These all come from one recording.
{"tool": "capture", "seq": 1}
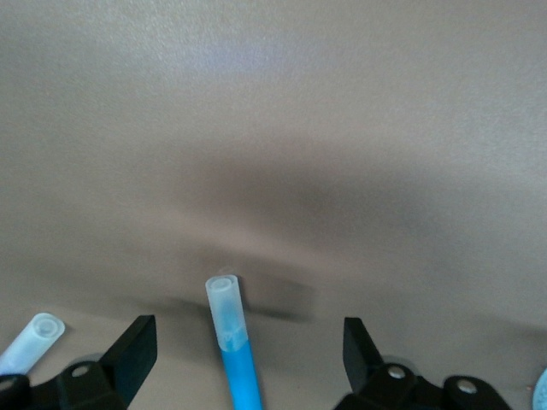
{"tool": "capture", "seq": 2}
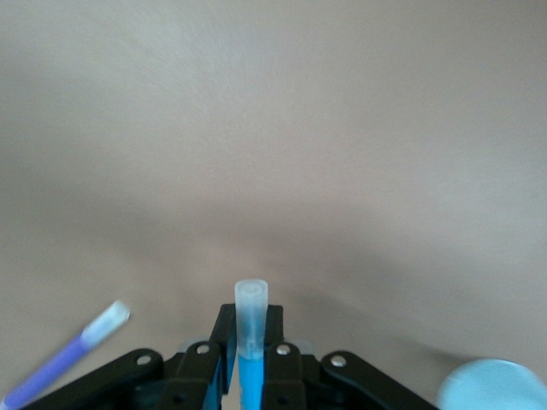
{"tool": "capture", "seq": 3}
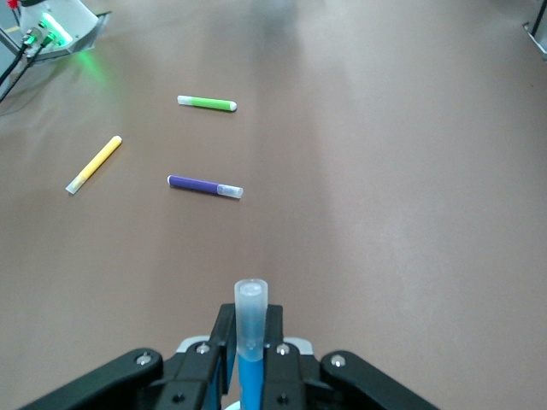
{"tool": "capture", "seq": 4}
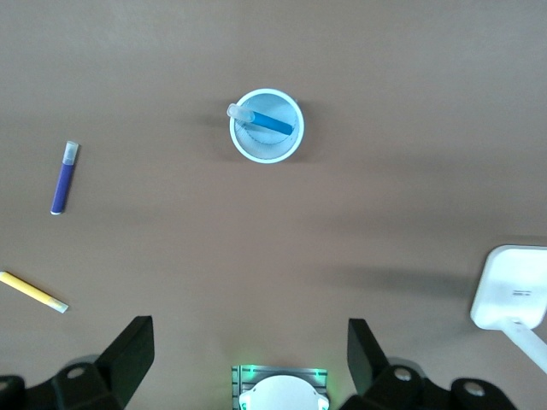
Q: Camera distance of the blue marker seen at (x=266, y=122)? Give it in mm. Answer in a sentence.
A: I'd say 427 millimeters.
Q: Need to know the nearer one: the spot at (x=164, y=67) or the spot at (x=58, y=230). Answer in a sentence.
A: The nearer one is the spot at (x=164, y=67).
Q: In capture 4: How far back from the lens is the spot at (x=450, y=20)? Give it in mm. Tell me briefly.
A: Close to 438 millimeters.
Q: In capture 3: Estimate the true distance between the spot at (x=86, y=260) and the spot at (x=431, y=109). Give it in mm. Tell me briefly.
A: Approximately 542 millimeters.
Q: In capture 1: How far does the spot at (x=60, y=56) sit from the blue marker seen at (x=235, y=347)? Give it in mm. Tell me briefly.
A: Just about 153 millimeters.
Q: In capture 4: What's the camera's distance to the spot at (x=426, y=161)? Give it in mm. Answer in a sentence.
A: It's about 506 millimeters away.
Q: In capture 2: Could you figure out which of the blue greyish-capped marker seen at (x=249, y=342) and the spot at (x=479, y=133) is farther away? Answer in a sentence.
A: That's the spot at (x=479, y=133).
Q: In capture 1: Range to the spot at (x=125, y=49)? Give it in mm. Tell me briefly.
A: About 136 millimeters.
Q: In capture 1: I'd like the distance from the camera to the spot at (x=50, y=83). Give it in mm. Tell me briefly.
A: 139 millimeters from the camera.
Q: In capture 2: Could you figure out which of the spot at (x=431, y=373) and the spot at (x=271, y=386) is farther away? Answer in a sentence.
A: That would be the spot at (x=431, y=373).
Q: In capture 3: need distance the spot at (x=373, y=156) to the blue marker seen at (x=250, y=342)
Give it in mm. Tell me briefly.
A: Best guess: 349 millimeters.
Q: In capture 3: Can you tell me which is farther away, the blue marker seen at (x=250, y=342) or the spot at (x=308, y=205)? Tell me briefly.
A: The spot at (x=308, y=205), by depth.
